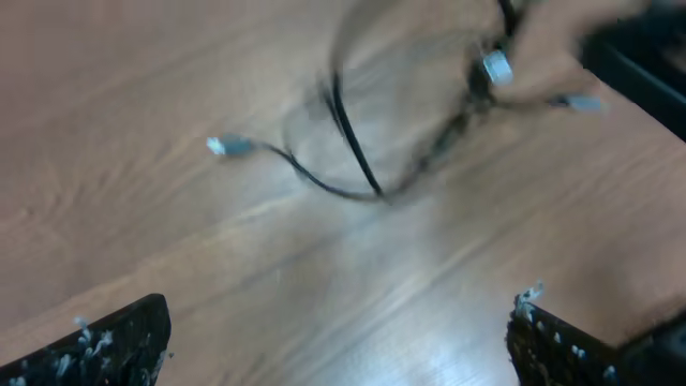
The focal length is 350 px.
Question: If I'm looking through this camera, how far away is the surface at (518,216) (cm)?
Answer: Approximately 45 centimetres.

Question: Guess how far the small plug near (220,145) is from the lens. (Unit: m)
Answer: Estimated at 0.43 metres.

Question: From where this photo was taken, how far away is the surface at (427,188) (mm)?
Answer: It's roughly 443 millimetres from the lens.

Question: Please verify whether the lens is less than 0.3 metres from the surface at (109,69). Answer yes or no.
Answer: No

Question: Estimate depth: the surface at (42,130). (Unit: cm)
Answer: Roughly 42 centimetres.

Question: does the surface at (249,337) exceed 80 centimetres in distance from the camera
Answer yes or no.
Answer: No

